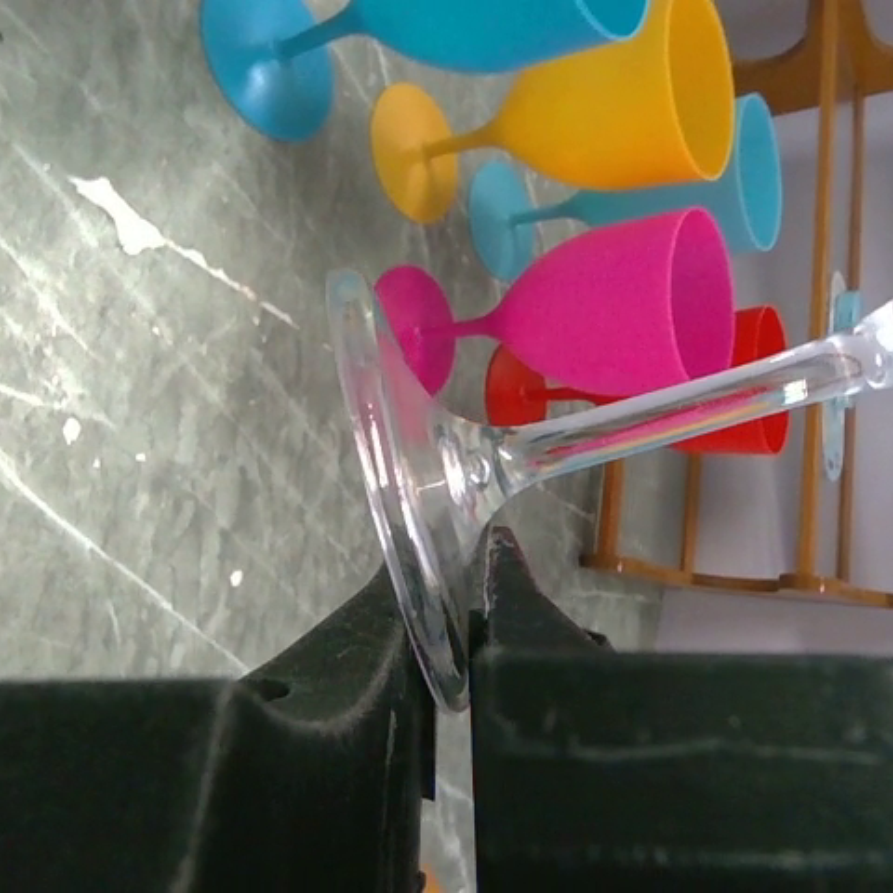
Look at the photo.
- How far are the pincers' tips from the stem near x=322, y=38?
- 0.280 metres.
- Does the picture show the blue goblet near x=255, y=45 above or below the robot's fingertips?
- Above.
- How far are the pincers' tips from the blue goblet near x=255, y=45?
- 0.295 metres.
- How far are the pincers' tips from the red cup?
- 0.381 metres.
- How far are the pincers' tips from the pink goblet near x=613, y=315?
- 0.207 metres.
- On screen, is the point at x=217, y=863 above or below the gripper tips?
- Below.
